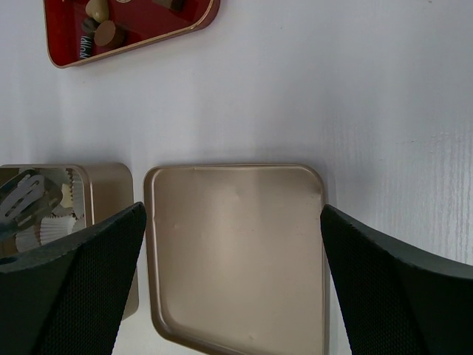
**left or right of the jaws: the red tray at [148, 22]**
left

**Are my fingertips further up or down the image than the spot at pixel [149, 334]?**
up

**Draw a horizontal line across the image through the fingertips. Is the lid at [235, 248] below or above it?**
below

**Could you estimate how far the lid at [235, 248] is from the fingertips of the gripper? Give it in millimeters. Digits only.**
130

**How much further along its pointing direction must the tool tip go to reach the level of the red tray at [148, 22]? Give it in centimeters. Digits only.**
22.9

